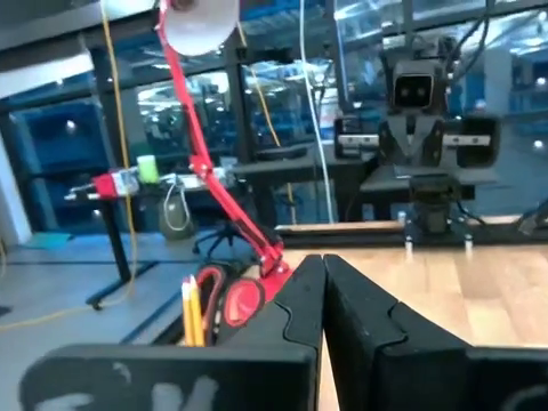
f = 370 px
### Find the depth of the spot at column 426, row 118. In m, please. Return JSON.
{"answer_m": 0.41}

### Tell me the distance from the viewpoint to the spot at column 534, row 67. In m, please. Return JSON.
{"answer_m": 2.99}

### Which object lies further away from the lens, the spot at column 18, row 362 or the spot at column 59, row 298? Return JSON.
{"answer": "spot at column 59, row 298"}

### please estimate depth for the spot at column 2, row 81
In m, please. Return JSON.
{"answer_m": 4.18}

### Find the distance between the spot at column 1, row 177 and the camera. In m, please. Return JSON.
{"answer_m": 4.23}

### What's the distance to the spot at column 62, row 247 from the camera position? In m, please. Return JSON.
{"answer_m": 4.25}

